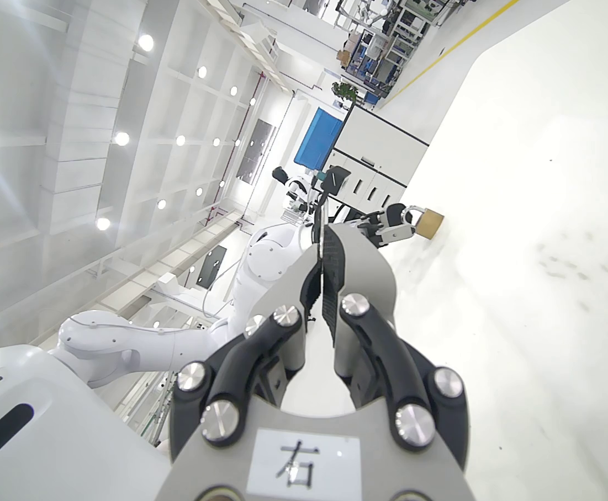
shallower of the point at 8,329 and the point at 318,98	point at 8,329
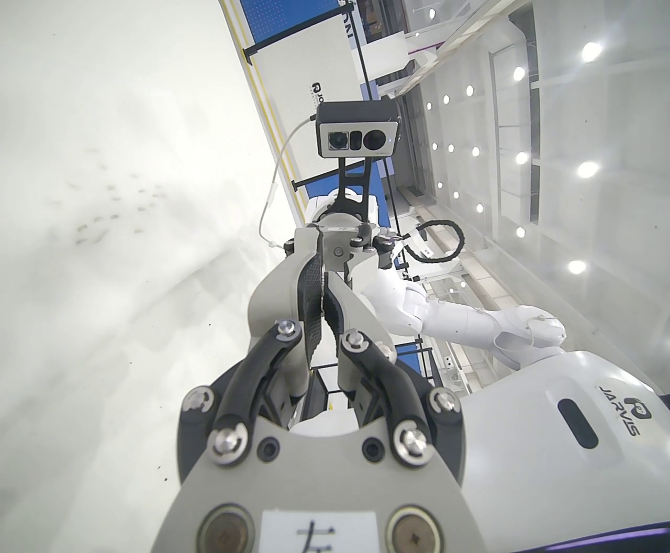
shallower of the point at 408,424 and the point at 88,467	point at 408,424
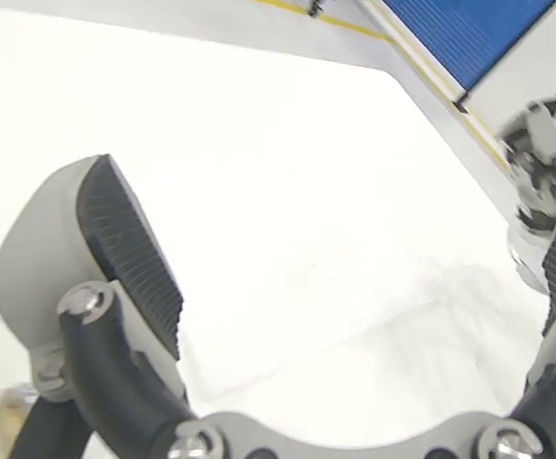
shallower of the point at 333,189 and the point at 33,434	point at 33,434
